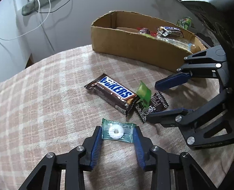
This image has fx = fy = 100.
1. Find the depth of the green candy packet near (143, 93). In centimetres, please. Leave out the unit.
13
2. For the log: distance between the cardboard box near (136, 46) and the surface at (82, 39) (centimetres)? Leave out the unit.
54
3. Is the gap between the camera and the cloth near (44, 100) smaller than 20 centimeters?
yes
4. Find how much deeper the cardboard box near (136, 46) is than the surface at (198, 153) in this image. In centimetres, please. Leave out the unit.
6
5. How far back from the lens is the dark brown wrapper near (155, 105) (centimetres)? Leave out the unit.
14
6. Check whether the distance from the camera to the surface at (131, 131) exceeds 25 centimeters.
no
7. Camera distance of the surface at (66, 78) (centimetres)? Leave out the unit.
16
